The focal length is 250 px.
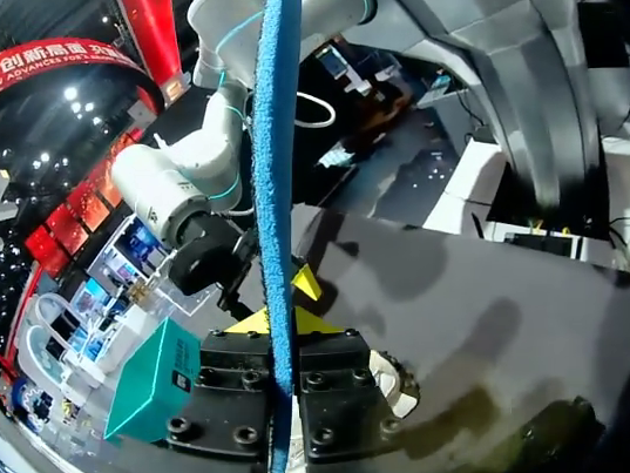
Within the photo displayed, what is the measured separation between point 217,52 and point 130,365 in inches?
37.91

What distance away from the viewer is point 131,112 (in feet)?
14.84

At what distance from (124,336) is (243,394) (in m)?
5.40

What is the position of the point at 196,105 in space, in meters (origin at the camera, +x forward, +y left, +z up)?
(1.823, 1.054, 1.174)

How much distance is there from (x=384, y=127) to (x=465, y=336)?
3596 millimetres

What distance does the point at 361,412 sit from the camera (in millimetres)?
58

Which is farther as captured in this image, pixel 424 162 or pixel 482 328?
pixel 424 162

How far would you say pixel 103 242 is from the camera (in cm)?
469.3

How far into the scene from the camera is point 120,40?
259.2cm

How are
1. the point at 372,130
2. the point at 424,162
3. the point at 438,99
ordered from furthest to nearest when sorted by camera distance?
the point at 372,130 → the point at 424,162 → the point at 438,99

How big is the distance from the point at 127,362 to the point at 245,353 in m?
0.92

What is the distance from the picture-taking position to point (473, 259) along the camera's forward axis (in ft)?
1.07

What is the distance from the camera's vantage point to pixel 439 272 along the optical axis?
36.0 cm

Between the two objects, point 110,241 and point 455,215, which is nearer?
point 455,215

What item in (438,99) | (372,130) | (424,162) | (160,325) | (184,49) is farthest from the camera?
(184,49)

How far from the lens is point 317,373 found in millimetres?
72

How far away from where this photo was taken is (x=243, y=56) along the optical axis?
10.37 inches

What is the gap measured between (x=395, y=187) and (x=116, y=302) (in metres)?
6.04

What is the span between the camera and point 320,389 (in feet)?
0.22

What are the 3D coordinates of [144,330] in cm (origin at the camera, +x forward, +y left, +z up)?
(387.7, 334.0, -197.7)

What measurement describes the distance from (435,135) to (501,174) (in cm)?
187.2

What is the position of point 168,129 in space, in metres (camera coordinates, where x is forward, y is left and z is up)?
(1.757, 1.279, 0.924)

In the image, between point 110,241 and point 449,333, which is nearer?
point 449,333
